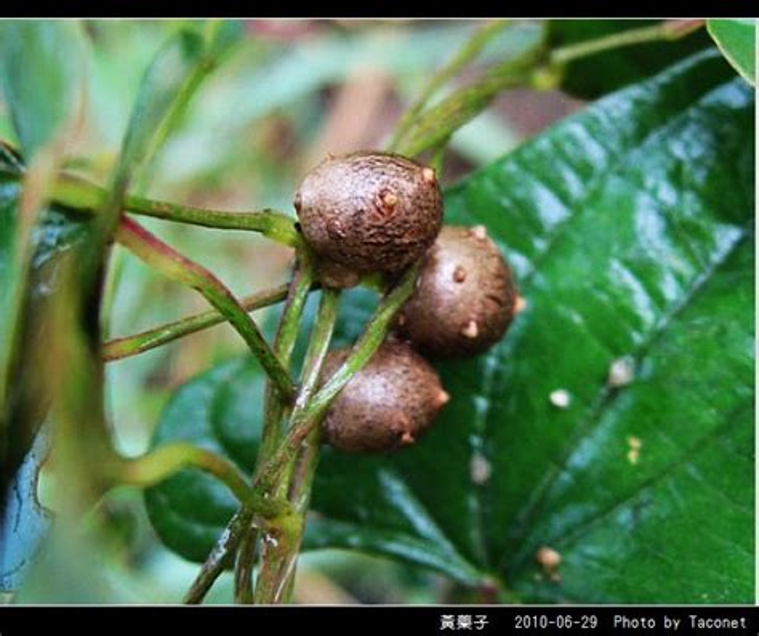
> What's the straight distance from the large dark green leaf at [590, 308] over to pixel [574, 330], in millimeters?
4
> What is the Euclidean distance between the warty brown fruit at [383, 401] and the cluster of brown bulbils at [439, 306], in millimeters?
16
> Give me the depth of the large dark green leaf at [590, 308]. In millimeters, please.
285
